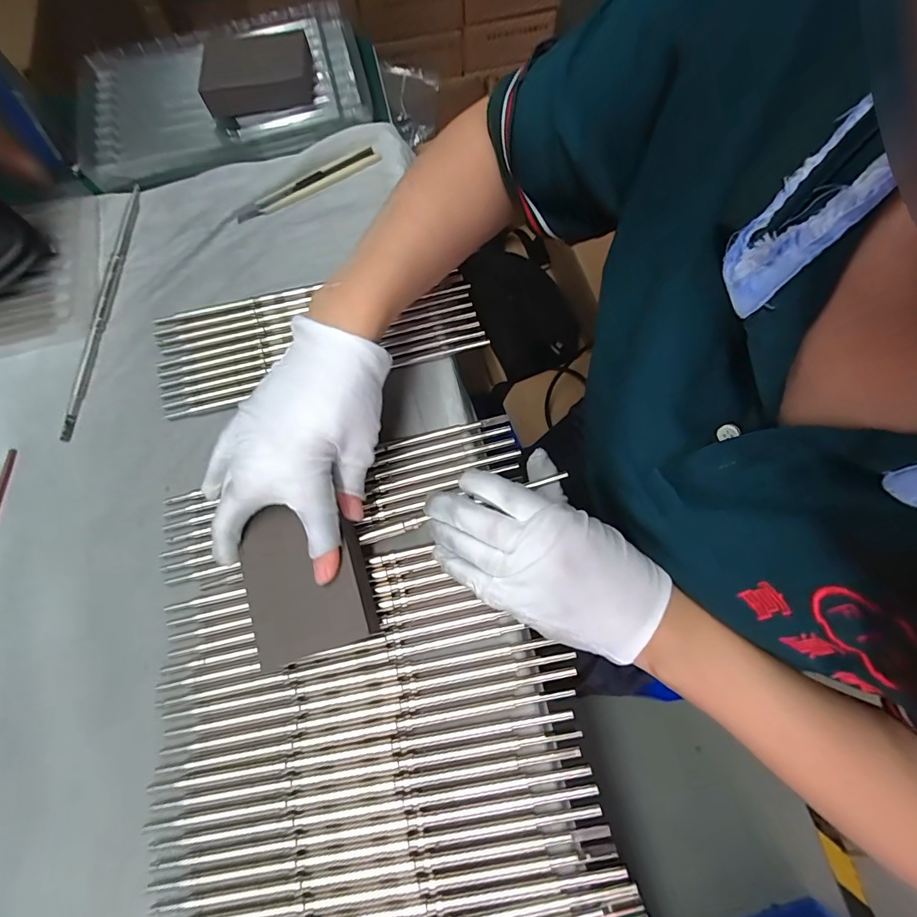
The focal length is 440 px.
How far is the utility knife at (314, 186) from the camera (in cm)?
43.3
